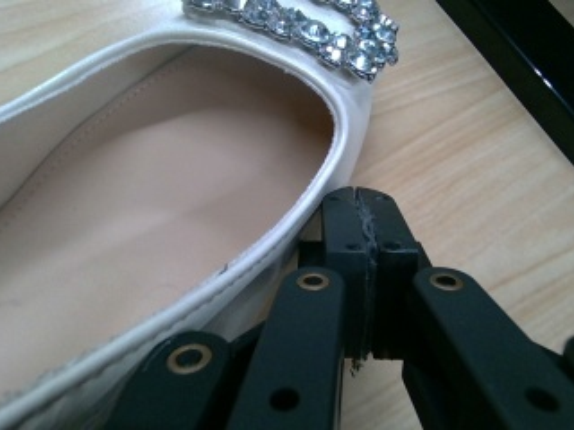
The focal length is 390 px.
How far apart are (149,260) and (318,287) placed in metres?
0.061

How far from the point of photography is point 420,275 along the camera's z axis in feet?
0.241

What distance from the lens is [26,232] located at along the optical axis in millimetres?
112

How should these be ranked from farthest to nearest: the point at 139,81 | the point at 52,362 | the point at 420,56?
the point at 420,56
the point at 139,81
the point at 52,362

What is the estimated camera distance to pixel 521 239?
5.14 inches

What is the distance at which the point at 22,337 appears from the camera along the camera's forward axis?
10.2cm

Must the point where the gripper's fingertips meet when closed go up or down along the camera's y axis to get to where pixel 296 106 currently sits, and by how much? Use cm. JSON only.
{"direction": "up", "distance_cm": 4.3}

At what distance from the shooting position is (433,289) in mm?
69

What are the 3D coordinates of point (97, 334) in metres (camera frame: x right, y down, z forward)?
(-0.049, 0.031, 0.104)

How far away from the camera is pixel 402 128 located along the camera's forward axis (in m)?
0.142

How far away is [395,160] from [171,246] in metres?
0.080

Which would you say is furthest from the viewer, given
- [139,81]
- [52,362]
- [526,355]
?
[139,81]

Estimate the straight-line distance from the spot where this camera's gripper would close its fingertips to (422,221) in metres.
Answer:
0.032

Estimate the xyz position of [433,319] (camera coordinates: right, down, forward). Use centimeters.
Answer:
(2.4, 1.7, 6.3)

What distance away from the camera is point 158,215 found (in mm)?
118

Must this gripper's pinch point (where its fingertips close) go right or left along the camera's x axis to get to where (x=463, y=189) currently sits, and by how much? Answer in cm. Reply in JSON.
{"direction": "right", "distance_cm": 4.5}

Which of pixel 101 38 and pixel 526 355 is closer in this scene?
pixel 526 355

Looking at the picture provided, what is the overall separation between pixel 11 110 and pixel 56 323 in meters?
0.054

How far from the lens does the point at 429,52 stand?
0.159 meters

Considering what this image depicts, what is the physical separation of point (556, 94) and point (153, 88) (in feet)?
0.485

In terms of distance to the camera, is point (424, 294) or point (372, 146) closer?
point (424, 294)

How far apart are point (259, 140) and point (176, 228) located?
0.131 ft

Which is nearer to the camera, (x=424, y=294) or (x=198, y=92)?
(x=424, y=294)

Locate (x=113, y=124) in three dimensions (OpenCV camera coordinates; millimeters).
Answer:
(-52, -28, 123)

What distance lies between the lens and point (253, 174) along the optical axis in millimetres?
127

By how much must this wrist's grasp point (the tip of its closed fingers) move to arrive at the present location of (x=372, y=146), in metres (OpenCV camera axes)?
(0.012, -0.032, 0.025)

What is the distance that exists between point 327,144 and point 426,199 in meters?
0.039
